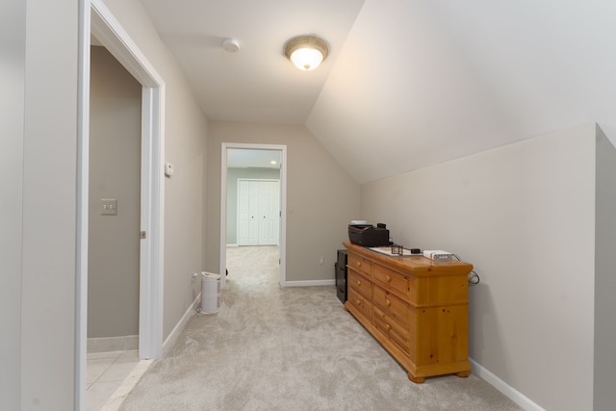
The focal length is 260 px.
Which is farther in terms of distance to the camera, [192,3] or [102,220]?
[102,220]

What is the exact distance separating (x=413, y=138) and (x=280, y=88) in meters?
1.46

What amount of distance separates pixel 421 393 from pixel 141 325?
77.1 inches

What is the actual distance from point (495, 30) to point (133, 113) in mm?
2404

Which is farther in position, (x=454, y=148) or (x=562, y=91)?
(x=454, y=148)

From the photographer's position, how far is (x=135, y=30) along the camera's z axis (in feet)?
5.22

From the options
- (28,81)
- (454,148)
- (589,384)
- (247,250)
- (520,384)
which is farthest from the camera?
(247,250)

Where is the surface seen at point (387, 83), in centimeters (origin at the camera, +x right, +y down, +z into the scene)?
(61, -94, 199)

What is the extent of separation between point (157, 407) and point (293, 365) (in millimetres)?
849

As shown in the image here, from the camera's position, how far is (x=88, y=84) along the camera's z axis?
1.16 meters

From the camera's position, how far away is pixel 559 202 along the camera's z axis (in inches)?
52.1

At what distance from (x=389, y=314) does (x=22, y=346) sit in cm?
204

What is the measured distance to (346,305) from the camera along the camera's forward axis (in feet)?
9.65

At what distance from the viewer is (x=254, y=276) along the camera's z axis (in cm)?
436

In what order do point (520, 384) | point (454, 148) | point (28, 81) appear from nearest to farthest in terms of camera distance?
1. point (28, 81)
2. point (520, 384)
3. point (454, 148)

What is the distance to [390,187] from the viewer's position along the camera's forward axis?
3.10 meters

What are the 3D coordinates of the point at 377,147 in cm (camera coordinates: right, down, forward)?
(77, -63, 284)

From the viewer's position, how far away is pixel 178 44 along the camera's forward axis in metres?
2.05

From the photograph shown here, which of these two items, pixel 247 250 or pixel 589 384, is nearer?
pixel 589 384

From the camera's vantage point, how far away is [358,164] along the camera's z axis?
3.54 m

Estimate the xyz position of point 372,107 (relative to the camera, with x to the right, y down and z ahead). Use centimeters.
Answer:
(59, -89, 234)

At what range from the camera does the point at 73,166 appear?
110 cm

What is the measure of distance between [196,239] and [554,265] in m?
3.14
